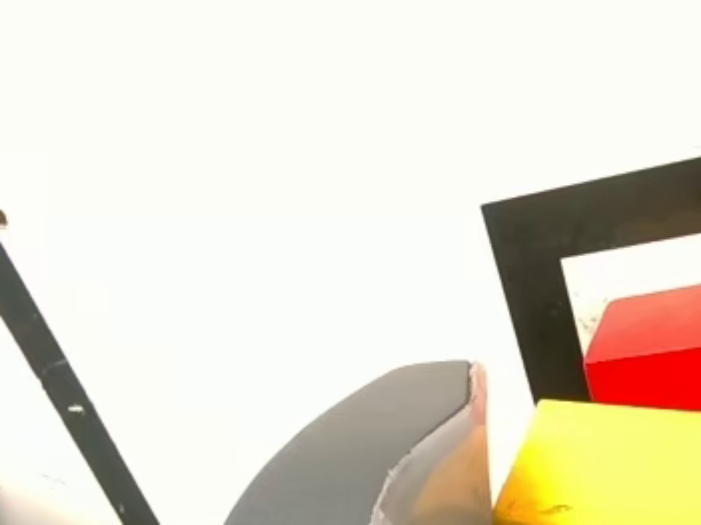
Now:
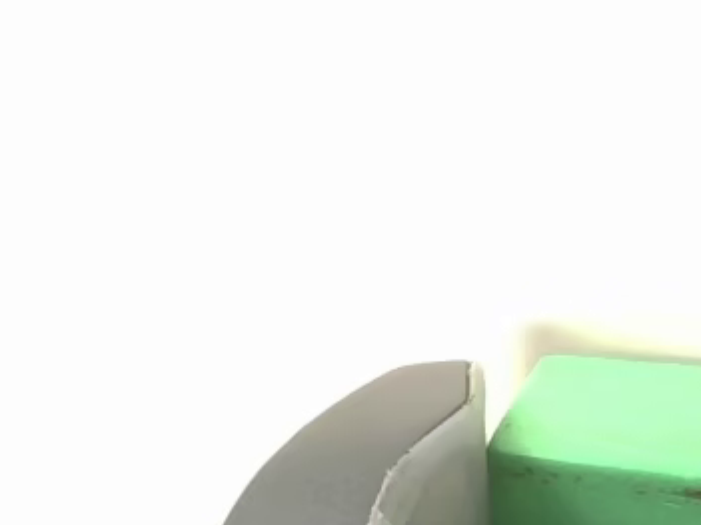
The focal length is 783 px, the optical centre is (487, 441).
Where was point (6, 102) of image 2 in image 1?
out of view
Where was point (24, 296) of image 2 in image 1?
out of view
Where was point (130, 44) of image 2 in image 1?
out of view
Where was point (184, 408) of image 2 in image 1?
out of view
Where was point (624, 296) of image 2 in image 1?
out of view
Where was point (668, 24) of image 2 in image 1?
out of view
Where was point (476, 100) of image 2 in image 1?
out of view
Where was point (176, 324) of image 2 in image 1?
out of view
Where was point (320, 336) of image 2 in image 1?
out of view
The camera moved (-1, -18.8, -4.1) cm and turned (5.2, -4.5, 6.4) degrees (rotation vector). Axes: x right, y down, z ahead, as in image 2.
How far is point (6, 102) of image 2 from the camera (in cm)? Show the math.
Same point in image 1: out of view, so can't triangulate
Depth by eye ≈ 17.5 cm
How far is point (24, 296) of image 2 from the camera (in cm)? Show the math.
Same point in image 1: out of view, so can't triangulate
Depth by eye ≈ 20.1 cm
